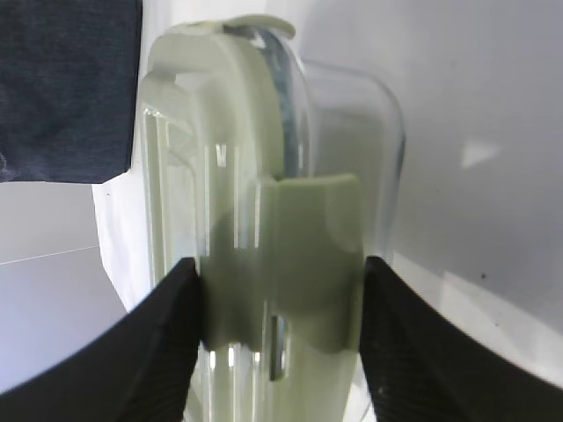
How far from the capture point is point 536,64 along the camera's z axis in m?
0.102

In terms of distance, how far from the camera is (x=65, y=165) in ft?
1.446

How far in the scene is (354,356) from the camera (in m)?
0.114

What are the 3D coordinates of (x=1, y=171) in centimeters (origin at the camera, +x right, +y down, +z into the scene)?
(-24.1, -2.0, 37.1)

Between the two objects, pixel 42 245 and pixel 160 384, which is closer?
pixel 160 384

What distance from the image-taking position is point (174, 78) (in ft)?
0.409

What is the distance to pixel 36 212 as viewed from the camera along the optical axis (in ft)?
3.920

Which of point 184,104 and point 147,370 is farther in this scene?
point 184,104

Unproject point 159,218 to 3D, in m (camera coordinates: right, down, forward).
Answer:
(-0.047, 0.009, 0.164)

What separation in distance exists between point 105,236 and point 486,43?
759 mm

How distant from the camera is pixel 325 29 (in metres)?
0.166

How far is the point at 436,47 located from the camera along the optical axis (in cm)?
12.5

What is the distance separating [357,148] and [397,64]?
0.108 feet

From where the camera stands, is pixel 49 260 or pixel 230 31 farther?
pixel 49 260

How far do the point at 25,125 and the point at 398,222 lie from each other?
1.170ft

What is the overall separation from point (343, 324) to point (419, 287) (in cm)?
4.8

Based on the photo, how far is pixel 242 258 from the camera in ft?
0.331
